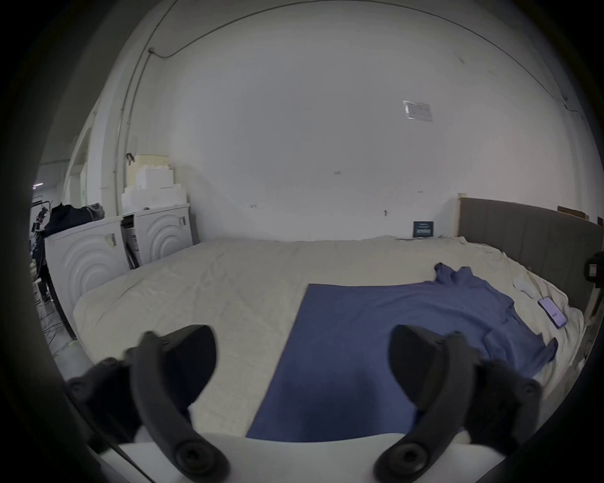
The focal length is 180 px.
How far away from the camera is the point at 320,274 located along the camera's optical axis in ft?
2.132

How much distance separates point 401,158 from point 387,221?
471mm

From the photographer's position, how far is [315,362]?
28.8 cm

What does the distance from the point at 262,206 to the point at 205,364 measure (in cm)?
131.5

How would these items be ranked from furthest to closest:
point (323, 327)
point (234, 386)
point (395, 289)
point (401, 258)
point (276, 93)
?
point (276, 93)
point (401, 258)
point (395, 289)
point (323, 327)
point (234, 386)

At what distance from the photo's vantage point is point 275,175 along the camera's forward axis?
124.0 cm

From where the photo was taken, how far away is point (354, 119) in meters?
1.030

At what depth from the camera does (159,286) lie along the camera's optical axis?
566mm

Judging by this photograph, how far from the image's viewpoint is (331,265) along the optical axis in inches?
28.95

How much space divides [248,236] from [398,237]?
114.6 cm

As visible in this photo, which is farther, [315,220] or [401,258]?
[315,220]

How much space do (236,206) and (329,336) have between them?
1.268m

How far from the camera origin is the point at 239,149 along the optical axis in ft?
4.059

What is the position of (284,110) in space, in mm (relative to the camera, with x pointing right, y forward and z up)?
(-134, 1098, 983)

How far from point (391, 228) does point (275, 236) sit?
862 mm

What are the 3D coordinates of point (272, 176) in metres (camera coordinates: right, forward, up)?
(-0.224, 1.246, 0.483)

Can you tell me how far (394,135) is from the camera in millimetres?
1002

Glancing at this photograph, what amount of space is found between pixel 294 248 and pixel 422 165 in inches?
42.27

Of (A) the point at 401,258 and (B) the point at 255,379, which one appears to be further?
(A) the point at 401,258

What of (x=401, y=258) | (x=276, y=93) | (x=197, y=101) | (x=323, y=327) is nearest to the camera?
(x=323, y=327)

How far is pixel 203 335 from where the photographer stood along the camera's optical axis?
75mm

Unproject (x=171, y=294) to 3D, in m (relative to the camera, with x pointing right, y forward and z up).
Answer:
(-0.478, 0.517, -0.191)

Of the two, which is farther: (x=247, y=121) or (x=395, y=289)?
(x=247, y=121)
